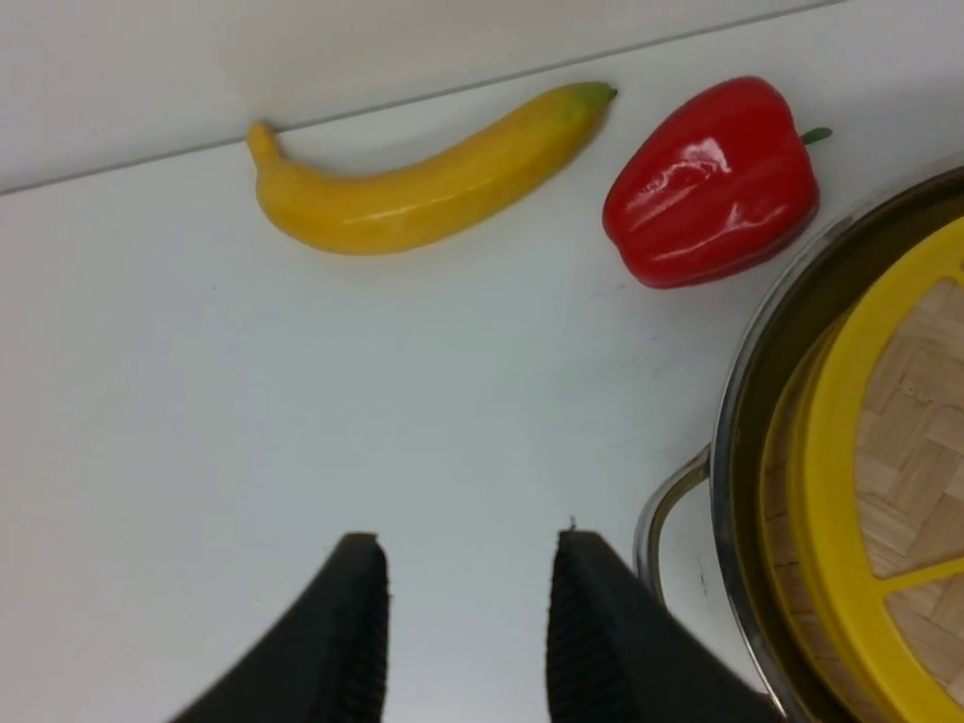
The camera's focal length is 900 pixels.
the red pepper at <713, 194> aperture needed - 0.089 meters
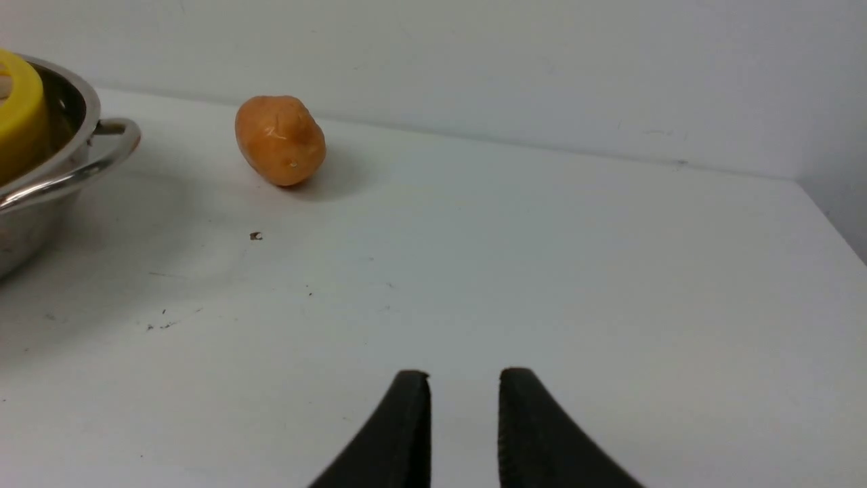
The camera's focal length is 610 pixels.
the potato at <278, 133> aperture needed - 0.059 meters
